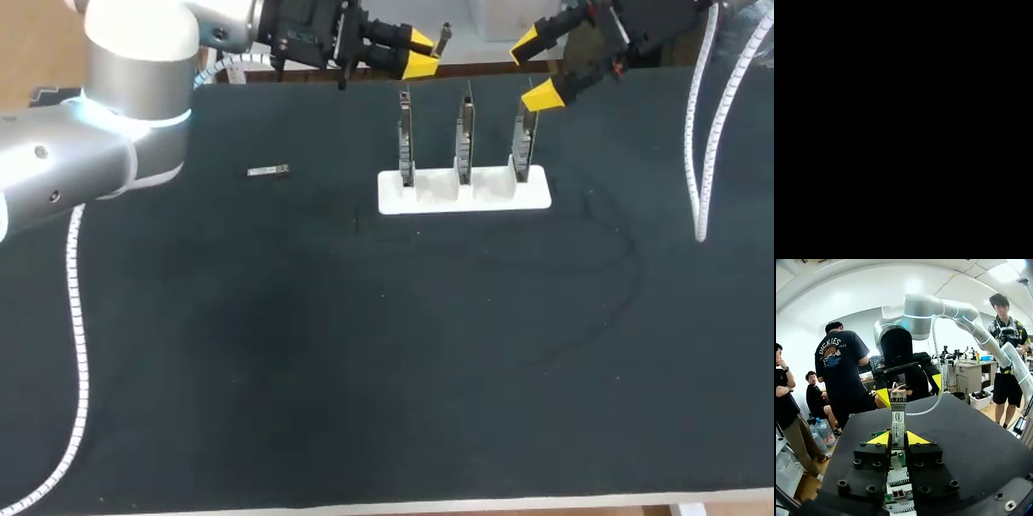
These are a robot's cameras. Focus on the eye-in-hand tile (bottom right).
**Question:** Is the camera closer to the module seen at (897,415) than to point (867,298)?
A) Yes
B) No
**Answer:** A

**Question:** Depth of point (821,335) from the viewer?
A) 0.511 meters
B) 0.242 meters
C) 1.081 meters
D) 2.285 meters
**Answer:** D

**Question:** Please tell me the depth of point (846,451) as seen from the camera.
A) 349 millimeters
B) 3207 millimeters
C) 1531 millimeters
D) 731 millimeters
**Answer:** A

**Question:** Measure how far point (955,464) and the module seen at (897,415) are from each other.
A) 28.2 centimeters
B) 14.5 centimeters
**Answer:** A

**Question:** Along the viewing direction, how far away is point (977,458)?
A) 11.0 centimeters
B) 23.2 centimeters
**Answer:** B

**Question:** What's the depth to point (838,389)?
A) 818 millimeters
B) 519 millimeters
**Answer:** A

